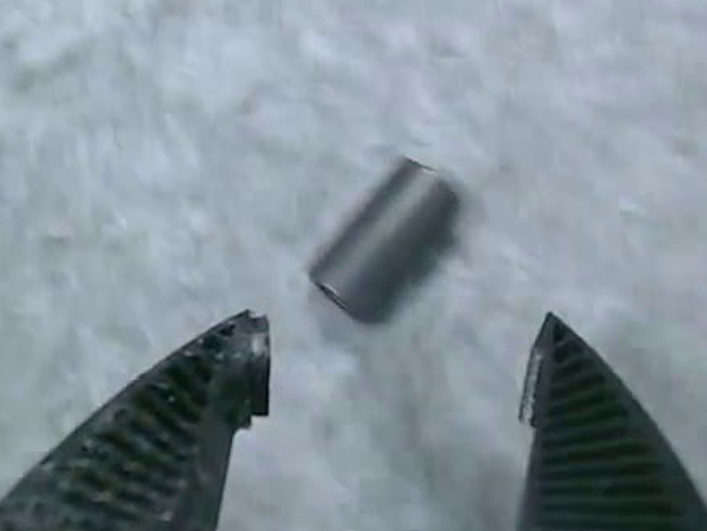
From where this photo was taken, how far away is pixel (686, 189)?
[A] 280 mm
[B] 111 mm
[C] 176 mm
[C]
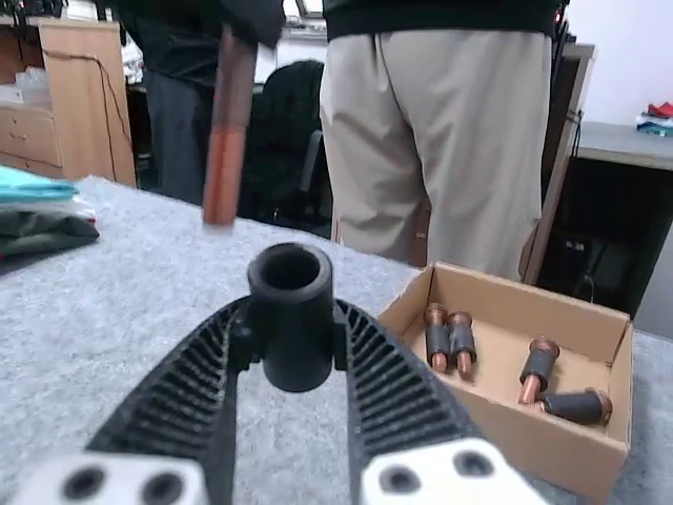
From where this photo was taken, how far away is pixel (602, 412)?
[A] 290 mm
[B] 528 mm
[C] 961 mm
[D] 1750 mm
[A]
